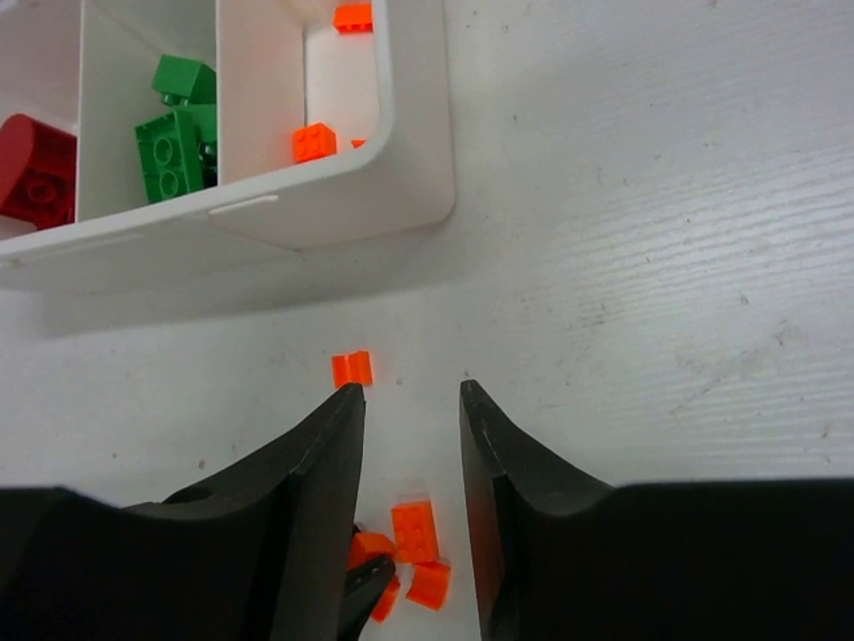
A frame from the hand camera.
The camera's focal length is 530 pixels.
Q1. If this photo were printed on thin paper, held up to a light and viewed from the back, on which side would the square green block seen at 167,143 be: right or left?
A1. Right.

Q2. Once the image is turned upside down by a half-turn rotation, is the square green block seen at 167,143 on the right or left of the orange brick seen at 315,140?
A2. Right.

Q3. Should someone who says the orange brick seen at 315,140 appears left of the gripper in the wrist camera view be corrected?
A3. No.

